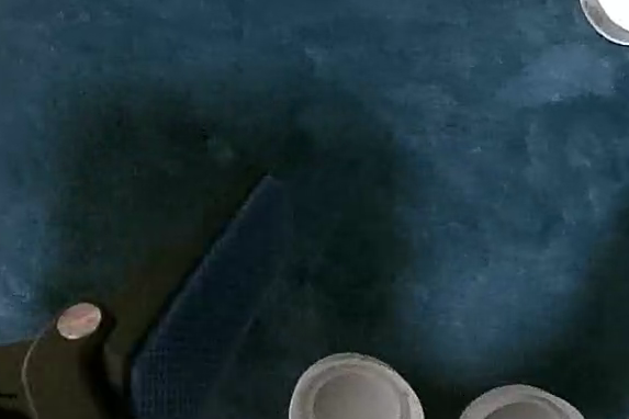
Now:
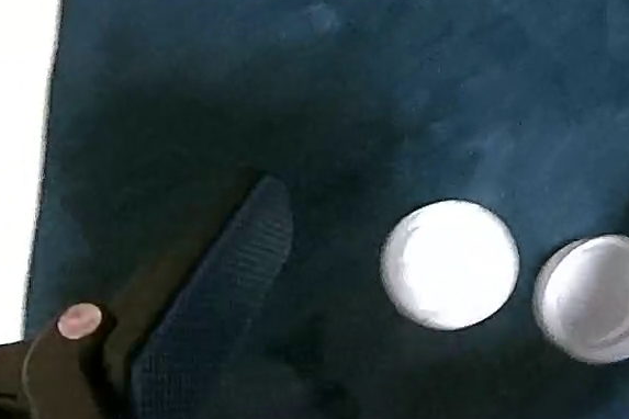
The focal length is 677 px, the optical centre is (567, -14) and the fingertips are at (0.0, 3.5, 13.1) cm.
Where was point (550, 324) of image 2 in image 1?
out of view
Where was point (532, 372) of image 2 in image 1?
out of view
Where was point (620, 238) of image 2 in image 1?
[539, 388]
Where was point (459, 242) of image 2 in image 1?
[366, 397]
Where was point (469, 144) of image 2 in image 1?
[373, 289]
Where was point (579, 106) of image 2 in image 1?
[494, 245]
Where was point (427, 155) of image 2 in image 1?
[329, 300]
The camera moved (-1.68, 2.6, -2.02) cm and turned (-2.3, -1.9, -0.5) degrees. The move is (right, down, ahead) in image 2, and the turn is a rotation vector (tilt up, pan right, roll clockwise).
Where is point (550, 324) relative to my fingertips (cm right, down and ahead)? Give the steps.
In image 1: out of view, so can't triangulate
Depth ≈ 15.7 cm
Right of the camera ≈ -0.4 cm
Down from the camera ≈ 8.6 cm
From the fingertips = (right, down, depth) − fingertips = (-0.4, 8.6, 15.7) − (0.0, 3.5, 13.1) = (-0.4, 5.1, 2.6) cm
Between the fingers? no
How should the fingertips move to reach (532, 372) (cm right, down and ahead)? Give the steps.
In image 1: out of view, so can't triangulate
Depth ≈ 15.9 cm
Right of the camera ≈ -0.9 cm
Down from the camera ≈ 10.3 cm
From the fingertips = (right, down, depth) − fingertips = (-0.9, 10.3, 15.9) − (0.0, 3.5, 13.1) = (-0.9, 6.8, 2.8) cm
Between the fingers? no
